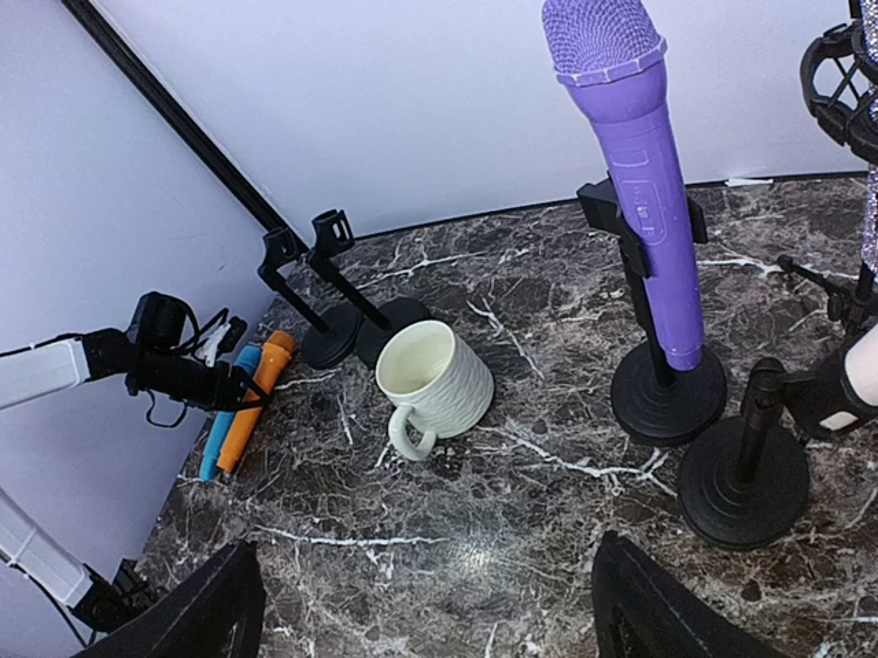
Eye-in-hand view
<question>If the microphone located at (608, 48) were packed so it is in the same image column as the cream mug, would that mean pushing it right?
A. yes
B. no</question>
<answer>B.</answer>
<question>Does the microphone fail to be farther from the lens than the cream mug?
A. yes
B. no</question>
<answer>A.</answer>
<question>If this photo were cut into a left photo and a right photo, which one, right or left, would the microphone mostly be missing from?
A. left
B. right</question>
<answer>A.</answer>
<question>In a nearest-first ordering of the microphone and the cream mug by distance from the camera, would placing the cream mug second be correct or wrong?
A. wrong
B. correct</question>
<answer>B.</answer>
